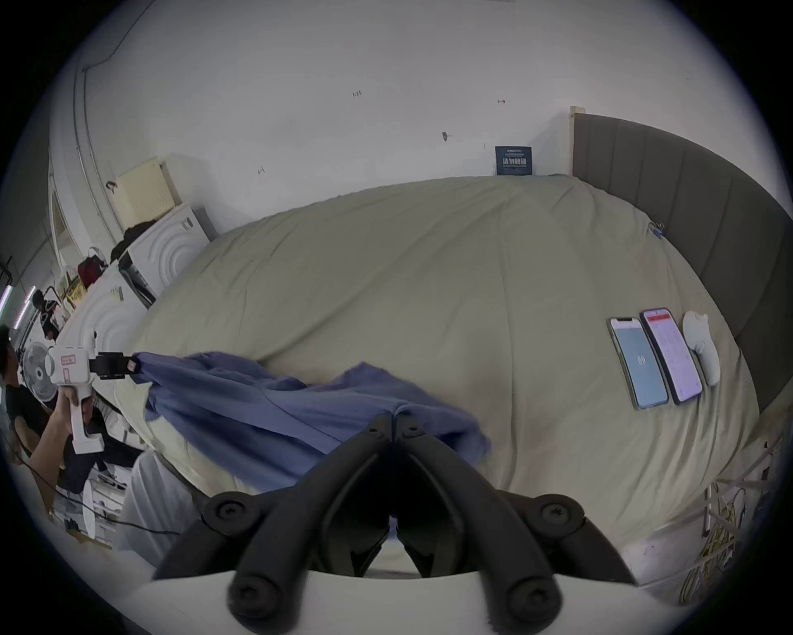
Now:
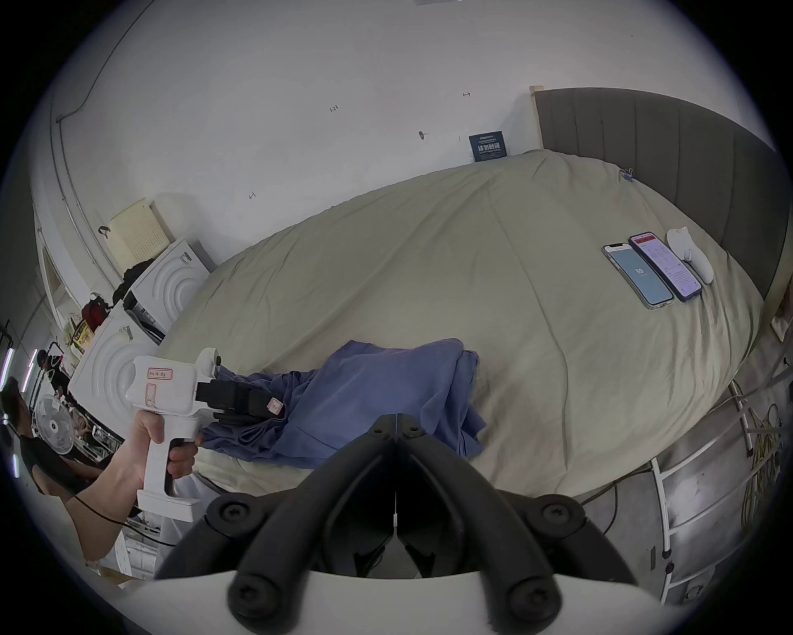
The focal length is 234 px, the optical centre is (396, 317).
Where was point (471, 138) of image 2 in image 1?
[497, 148]
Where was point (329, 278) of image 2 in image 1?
[307, 287]
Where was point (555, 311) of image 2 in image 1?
[528, 396]
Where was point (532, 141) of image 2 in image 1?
[561, 164]
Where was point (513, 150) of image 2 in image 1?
[539, 169]
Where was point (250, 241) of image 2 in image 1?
[253, 216]
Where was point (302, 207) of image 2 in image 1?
[309, 191]
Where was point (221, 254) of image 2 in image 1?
[224, 223]
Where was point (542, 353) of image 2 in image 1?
[495, 445]
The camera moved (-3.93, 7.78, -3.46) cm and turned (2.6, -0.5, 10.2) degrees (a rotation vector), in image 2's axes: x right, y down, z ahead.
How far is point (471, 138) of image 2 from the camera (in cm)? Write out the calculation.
Match in image 1: (497, 148)
Lens distortion: too large to triangulate
Estimated depth ≈ 88.4 cm
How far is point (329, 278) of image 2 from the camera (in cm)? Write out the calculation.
Match in image 1: (307, 287)
Lens distortion: small
Corrected for the turn = (307, 287) rotated by (-2.6, 0.5, -10.2) degrees = (307, 314)
Parallax in y = 314 - 278 = 36 px
Pixels from centre = 314 - 317 = -3 px
Depth = (focal length · move down - pixels from centre · move ahead) / parallax = (234 · 7.78 - (-3) · (-3.46)) / 36 = (1820.52 - 10.38) / 36 = 1810.14 / 36 = 50.3 cm
